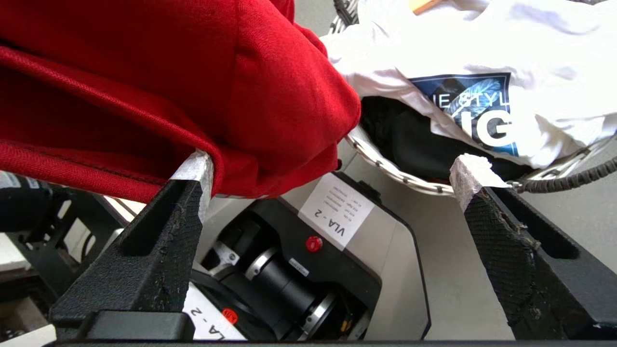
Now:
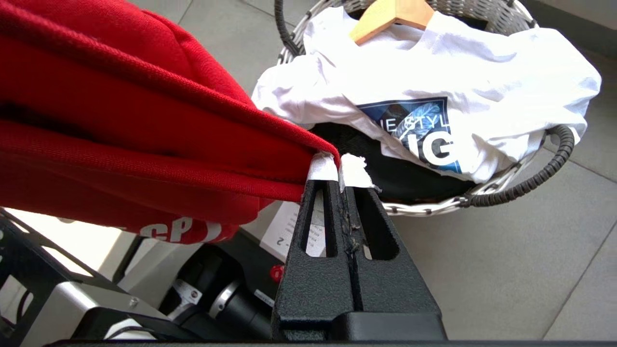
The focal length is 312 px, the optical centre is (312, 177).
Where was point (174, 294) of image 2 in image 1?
[213, 254]
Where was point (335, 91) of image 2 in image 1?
[388, 63]
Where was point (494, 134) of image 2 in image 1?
[562, 115]
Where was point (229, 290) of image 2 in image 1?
[265, 256]
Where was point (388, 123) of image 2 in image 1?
[441, 99]
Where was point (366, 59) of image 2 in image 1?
[424, 29]
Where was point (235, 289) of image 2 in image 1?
[271, 256]
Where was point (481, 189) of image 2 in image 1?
[539, 174]
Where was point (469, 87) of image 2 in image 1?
[538, 63]
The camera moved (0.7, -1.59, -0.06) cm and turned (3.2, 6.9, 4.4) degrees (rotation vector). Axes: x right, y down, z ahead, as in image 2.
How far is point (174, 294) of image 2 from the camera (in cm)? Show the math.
Same point in image 1: (213, 254)
Lens distortion: small
With the camera's turn undone = (213, 254) rotated by (-3.2, -6.9, -4.4) degrees = (175, 286)
Parallax in y = 286 − 294 = -8 px, too small to triangulate
Depth ≈ 58.8 cm
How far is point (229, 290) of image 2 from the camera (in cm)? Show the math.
Same point in image 1: (265, 256)
Lens distortion: small
With the camera's turn undone = (265, 256) rotated by (-3.2, -6.9, -4.4) degrees = (232, 282)
Parallax in y = 282 − 290 = -8 px, too small to triangulate
Depth ≈ 61.2 cm
